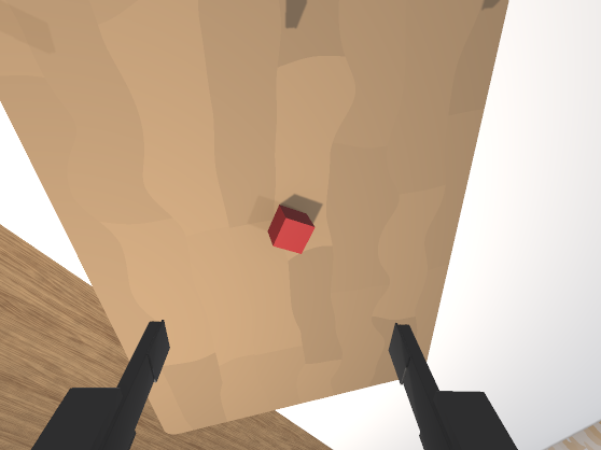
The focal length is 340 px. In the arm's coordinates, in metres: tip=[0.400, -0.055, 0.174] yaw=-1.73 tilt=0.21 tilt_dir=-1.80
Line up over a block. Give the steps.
Block: at (290, 229)
Where the gripper would land: (234, 169)
Gap right in the picture ≈ 0.048 m
Gap up in the picture ≈ -0.051 m
Picture right, in the arm's axes = (cos(yaw), sin(yaw)) = (cos(-1.73), sin(-1.73)) = (-0.159, -0.987)
Picture up, in the arm's axes = (-sin(yaw), cos(yaw)) = (0.987, -0.159)
Move = gap right * picture right + gap up * picture up = 0.048 * (-0.159, -0.987) + (-0.051) * (0.987, -0.159) = (-0.058, -0.039) m
Target = tip + move = (0.400, -0.055) + (-0.058, -0.039) = (0.342, -0.094) m
Distance to move = sqrt((-0.058)^2 + (-0.039)^2) = 0.070 m
Lined up before the move (within 0.02 m)? 0.070 >= 0.02, so no
